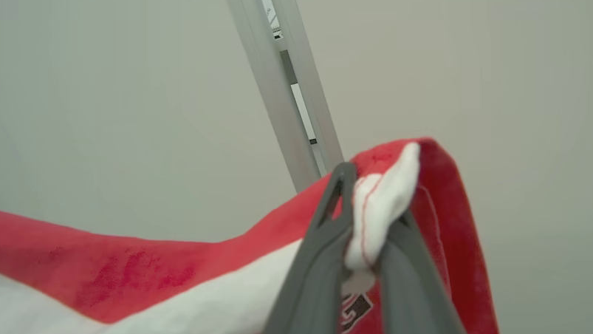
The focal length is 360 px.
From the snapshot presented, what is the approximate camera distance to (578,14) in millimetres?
319

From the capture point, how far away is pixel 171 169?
59.0 cm

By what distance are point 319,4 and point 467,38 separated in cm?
17.2

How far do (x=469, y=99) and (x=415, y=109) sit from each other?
6.2cm

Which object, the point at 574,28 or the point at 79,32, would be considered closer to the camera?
the point at 574,28

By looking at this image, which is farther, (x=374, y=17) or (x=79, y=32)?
(x=79, y=32)

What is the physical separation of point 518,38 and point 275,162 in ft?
1.11

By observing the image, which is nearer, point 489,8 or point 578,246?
point 489,8

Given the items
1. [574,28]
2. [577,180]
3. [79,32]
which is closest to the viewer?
[574,28]

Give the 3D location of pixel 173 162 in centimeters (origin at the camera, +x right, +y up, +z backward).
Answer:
(-18.1, 0.7, -58.3)

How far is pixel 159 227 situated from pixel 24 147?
285mm

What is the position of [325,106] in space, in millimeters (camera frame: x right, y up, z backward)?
(37, 77, -458)

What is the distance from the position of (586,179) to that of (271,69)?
1.299 feet

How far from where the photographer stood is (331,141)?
473 millimetres

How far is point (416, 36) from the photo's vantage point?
386mm

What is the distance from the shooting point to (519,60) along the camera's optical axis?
0.35 meters

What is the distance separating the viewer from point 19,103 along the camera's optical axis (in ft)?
2.15

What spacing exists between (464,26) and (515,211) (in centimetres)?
22.8

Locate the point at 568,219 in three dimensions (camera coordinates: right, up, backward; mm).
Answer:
(320, -63, -392)

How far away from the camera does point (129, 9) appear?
51.0 centimetres

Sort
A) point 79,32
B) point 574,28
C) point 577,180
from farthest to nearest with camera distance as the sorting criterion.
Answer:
point 79,32, point 577,180, point 574,28

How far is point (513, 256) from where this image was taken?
0.43m

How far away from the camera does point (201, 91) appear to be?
20.35 inches
